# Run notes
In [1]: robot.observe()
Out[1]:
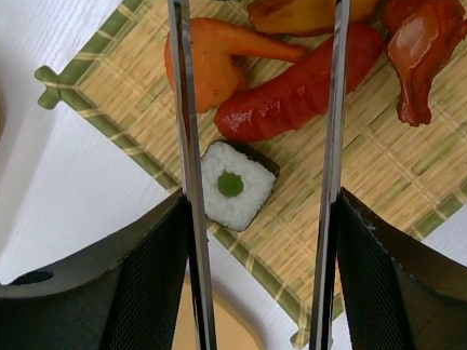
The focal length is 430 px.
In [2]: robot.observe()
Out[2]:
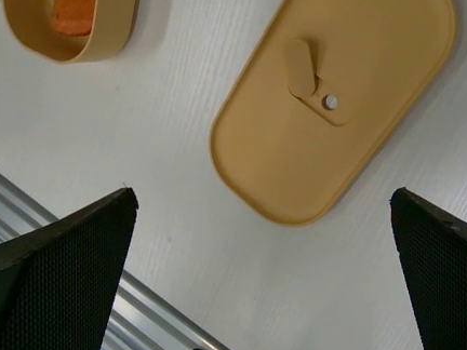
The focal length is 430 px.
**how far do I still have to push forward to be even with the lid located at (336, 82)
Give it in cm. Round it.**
12 centimeters

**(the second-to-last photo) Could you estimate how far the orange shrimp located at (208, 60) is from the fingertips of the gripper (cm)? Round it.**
9 centimeters

